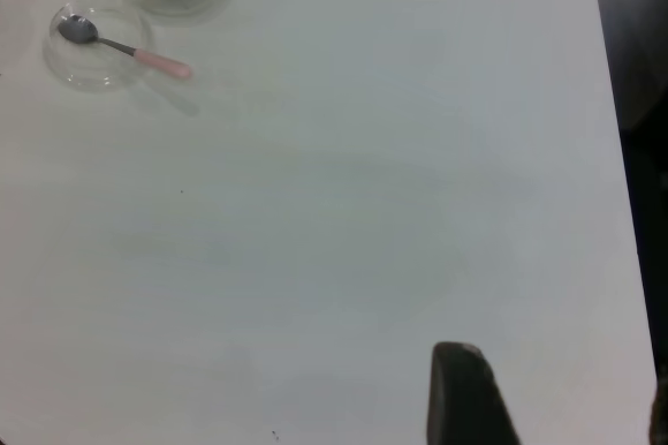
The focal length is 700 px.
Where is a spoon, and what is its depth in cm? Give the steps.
Pixel: (77, 29)
Edges: (61, 22), (182, 77)
Apparent size = √((182 - 61)² + (77 - 22)²) = 133 px
Actual size ≈ 11.1 cm
Depth = focal length · actual size / apparent size = 700 · 11.1 / 133 = 58.4 cm
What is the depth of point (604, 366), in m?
0.475
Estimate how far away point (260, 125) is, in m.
0.551
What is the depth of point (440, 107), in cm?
56.8
